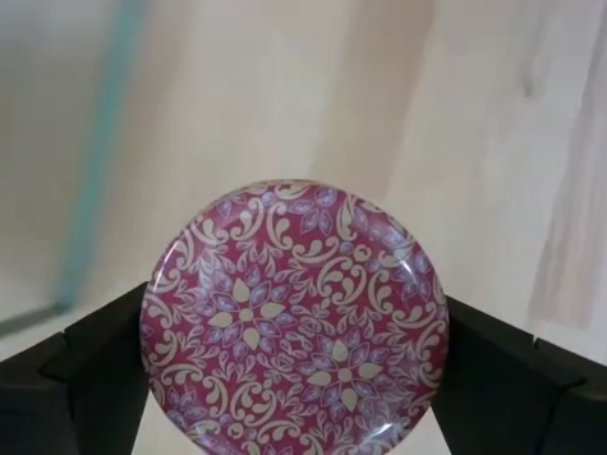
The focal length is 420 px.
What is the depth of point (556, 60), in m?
0.237
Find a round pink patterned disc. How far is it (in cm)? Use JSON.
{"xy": [295, 307], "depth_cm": 7.8}
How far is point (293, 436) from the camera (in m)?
0.080
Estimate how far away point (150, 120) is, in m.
0.247
